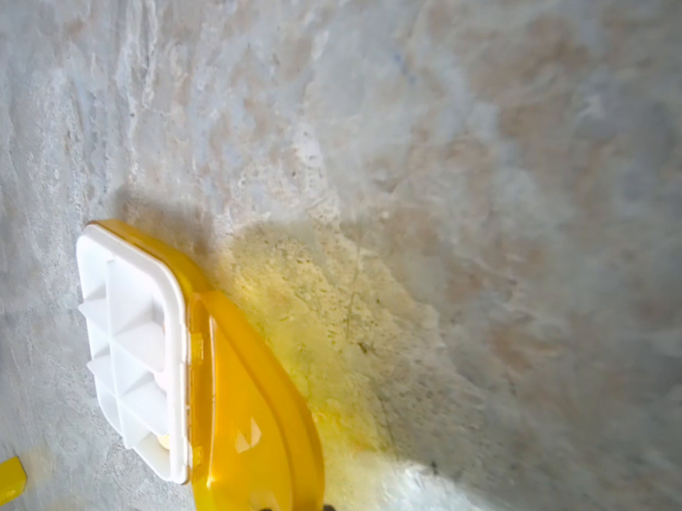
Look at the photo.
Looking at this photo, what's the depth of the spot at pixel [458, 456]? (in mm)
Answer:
94
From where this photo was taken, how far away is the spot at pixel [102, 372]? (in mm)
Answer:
164
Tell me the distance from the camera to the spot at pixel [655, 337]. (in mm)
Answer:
73
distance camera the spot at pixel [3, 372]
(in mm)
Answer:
335
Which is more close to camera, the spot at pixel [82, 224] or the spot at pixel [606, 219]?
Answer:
spot at pixel [606, 219]
